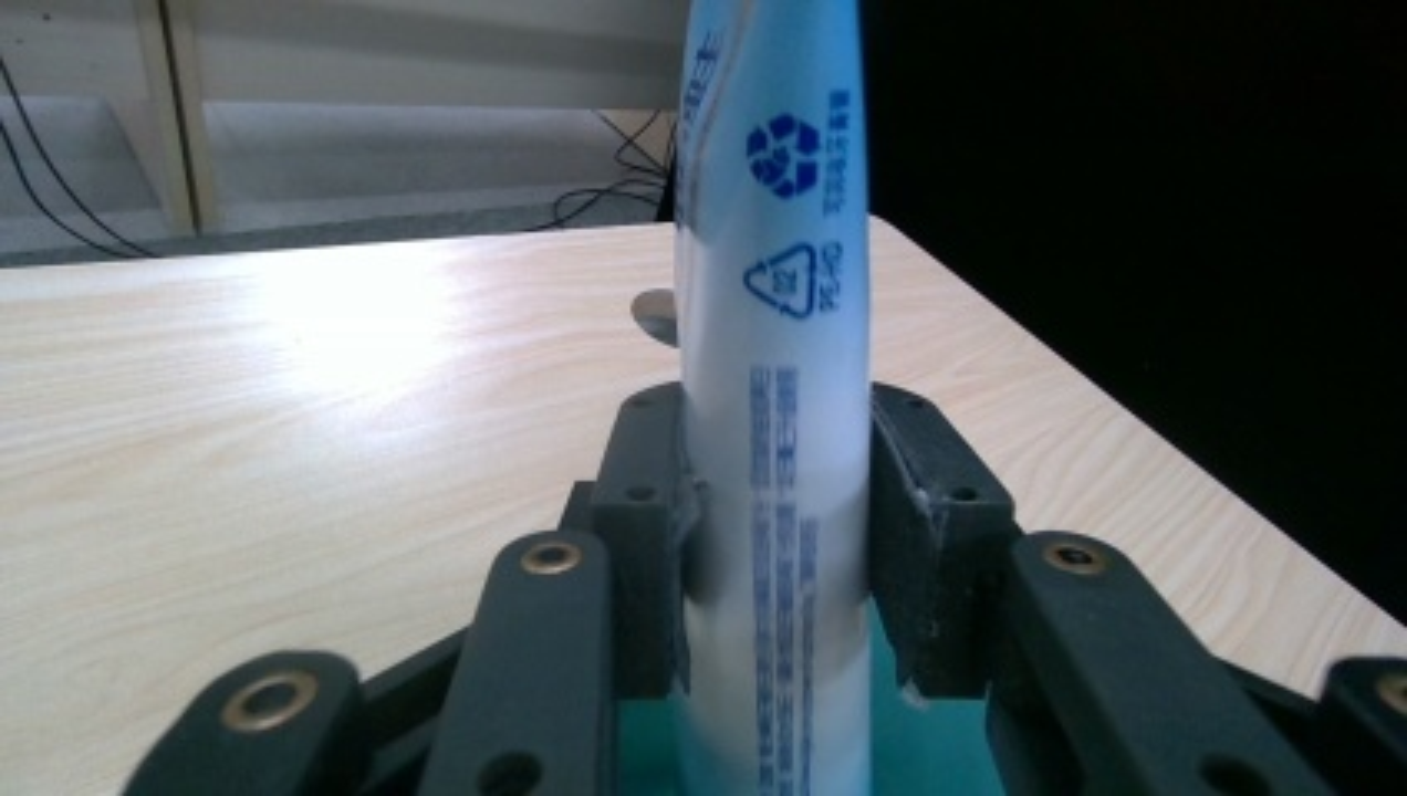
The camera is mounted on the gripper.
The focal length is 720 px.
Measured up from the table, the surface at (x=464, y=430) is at 0 cm.
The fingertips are 13 cm off the table.
